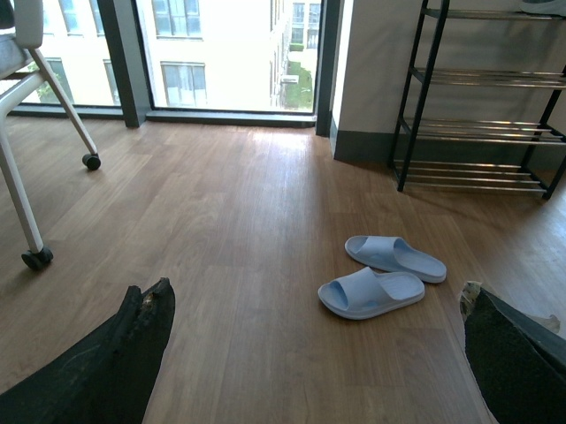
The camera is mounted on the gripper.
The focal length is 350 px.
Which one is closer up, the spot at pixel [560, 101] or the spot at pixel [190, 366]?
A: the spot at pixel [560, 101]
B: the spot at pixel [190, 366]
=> B
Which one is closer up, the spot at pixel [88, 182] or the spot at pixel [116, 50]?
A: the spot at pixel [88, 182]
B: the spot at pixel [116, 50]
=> A
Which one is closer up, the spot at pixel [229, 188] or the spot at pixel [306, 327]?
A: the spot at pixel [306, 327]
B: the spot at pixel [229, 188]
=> A
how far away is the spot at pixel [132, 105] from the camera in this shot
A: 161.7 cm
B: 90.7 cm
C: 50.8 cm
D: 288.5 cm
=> A
